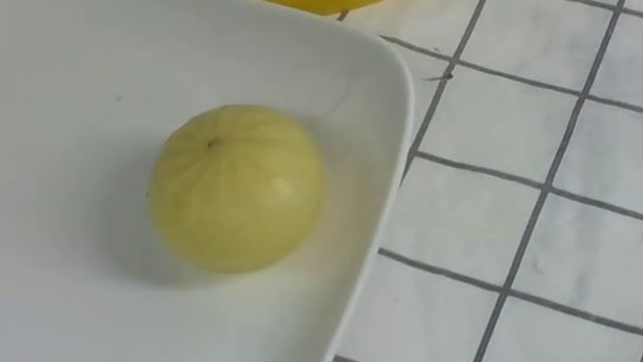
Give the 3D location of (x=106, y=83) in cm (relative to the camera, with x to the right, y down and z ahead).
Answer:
(-7.5, -3.4, 40.0)

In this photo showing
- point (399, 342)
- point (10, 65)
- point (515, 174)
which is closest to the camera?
point (399, 342)

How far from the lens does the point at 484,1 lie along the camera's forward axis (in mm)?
403

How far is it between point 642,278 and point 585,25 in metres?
0.104

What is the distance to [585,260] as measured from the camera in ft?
1.112

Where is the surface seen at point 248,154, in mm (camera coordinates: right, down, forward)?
(-21, -8, 327)

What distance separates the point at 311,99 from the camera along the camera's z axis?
14.90 inches

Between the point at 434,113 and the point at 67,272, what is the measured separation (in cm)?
13.3

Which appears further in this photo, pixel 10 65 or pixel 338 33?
pixel 10 65

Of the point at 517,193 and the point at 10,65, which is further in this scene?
the point at 10,65

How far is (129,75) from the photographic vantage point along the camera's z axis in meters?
0.401

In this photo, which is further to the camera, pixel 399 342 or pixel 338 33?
pixel 338 33

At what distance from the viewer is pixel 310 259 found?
347 mm

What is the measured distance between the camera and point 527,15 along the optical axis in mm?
397

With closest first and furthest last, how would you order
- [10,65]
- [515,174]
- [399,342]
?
[399,342]
[515,174]
[10,65]

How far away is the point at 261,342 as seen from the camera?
33.5 centimetres

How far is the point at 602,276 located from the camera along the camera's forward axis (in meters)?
0.335

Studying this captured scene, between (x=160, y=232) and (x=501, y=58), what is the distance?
0.451ft

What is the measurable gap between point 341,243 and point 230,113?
0.052m

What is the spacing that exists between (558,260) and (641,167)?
1.76 inches

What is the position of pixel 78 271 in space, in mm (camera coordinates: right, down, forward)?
(-77, 29, 360)

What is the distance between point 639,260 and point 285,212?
112 millimetres

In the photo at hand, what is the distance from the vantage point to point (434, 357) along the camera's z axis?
0.329 m
